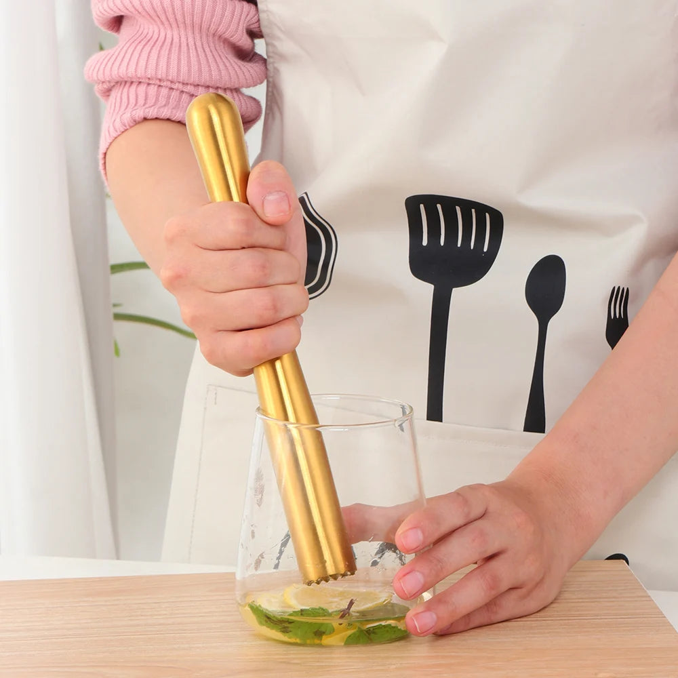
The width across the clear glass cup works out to 3.1 inches.
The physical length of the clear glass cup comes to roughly 4.7 inches.
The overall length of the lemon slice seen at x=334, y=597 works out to 2.0 inches.
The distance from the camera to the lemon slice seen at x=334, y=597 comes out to 23.8 inches.
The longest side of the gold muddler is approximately 9.1 inches.
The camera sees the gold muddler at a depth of 25.5 inches.
